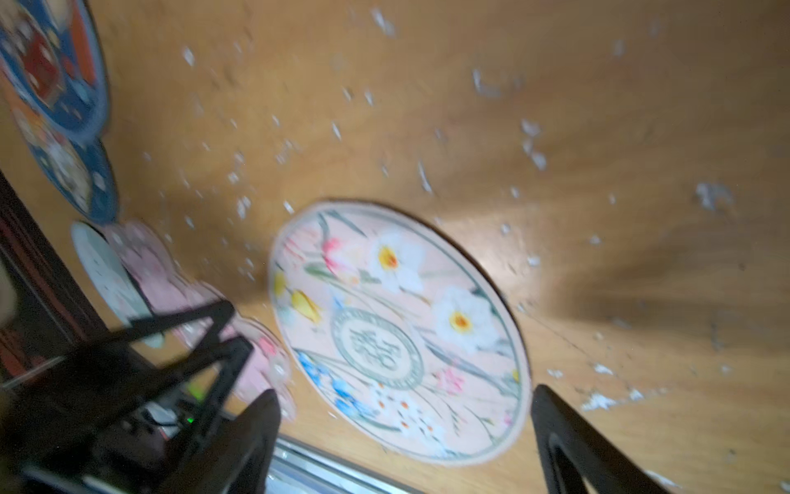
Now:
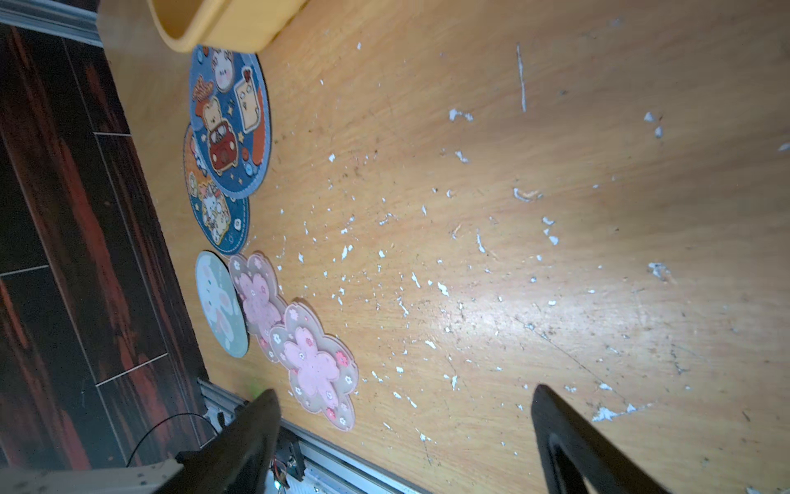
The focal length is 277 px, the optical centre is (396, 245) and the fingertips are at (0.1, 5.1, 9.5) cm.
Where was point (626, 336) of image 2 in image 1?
[642, 304]
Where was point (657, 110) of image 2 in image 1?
out of view
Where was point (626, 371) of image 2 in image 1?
[635, 350]
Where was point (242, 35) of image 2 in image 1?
out of view
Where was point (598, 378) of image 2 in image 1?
[593, 359]
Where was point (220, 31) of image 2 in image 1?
out of view
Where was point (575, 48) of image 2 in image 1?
out of view
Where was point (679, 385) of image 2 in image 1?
[713, 365]
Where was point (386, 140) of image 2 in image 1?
[260, 12]
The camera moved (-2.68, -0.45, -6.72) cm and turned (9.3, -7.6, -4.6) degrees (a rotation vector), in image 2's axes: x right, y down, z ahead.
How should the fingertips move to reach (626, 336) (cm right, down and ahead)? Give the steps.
Match in image 1: (642, 304)
Lens distortion: small
Corrected for the turn = (642, 304) rotated by (-9.3, 7.6, 4.6) degrees = (727, 392)
Disparity in x = 727 - 626 = 101 px
Pixels from centre = 727 - 396 = 331 px
Depth = (focal length * move right - pixels from centre * move ahead) / disparity = (277 * (-2.68) - 331 * (-6.72)) / 101 = (-742.36 - (-2224.32)) / 101 = 1481.96 / 101 = 14.7 cm
Right of the camera: about 12.2 cm
Down from the camera: about 4.5 cm
From the fingertips = (right, down, depth) - fingertips = (12.2, 4.5, 14.7) - (0.1, 5.1, 9.5) = (12.1, -0.6, 5.2) cm
Between the fingers? no
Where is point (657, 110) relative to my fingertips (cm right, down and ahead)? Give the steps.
Match in image 1: out of view, so can't triangulate
Estimated depth: about 12.2 cm
Right of the camera: about 11.6 cm
Down from the camera: about -5.6 cm
From the fingertips = (right, down, depth) - fingertips = (11.6, -5.6, 12.2) - (0.1, 5.1, 9.5) = (11.5, -10.7, 2.7) cm
Between the fingers? no
